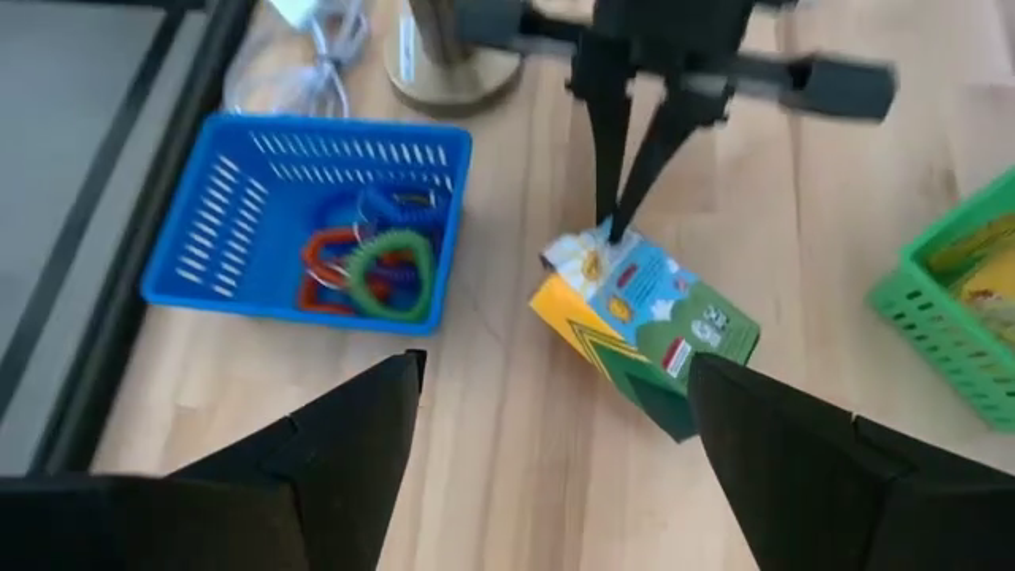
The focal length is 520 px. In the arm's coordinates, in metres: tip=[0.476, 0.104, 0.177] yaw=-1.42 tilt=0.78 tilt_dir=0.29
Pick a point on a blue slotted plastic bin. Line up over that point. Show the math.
Blue slotted plastic bin: pixel (273, 167)
Going straight down, the gripper lands at: (579, 462)
Gap right in the image ~ -0.179 m
Gap up in the image ~ 0.176 m
Image right, in the arm's axes = (cos(yaw), sin(yaw)) = (cos(-1.42), sin(-1.42)) = (0.150, -0.989)
Image up, in the arm's axes = (-sin(yaw), cos(yaw)) = (0.989, 0.150)
Move = gap right * image right + gap up * image up = -0.179 * (0.150, -0.989) + 0.176 * (0.989, 0.150) = (0.147, 0.203) m
New position = tip + move = (0.476, 0.104) + (0.147, 0.203) = (0.623, 0.307) m
Distance to move = sqrt(0.147**2 + 0.203**2) = 0.251 m
Lined up before moving (within 0.02 m)? 0.251 >= 0.02, so no
